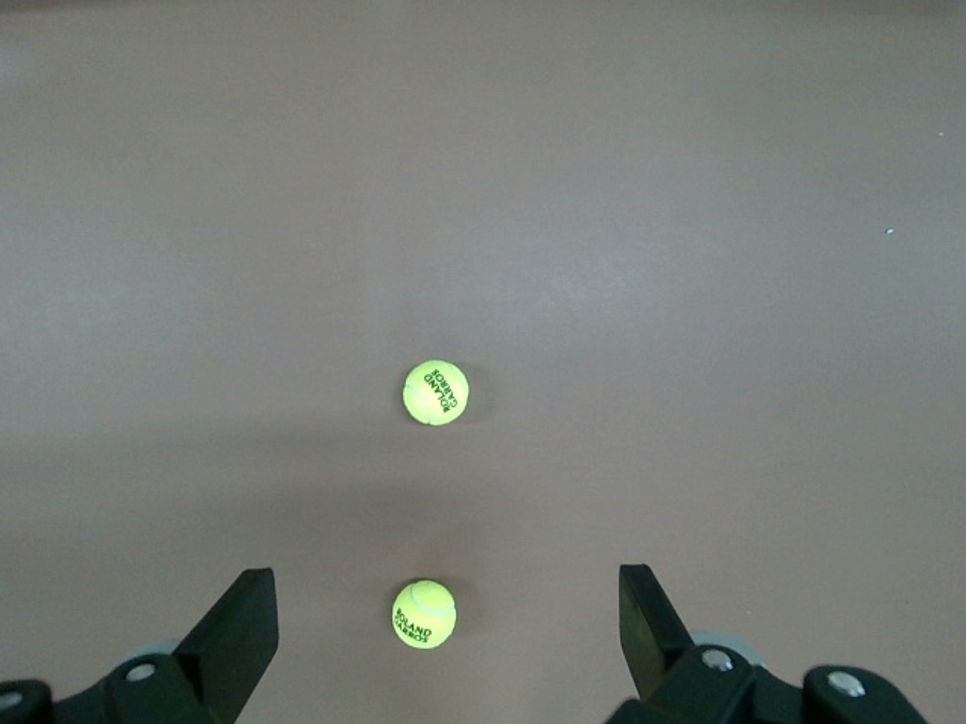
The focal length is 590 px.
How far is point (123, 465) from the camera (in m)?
0.644
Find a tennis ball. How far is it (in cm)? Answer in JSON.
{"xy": [424, 610], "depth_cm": 61.0}
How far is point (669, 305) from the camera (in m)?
0.643
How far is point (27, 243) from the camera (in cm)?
63.1
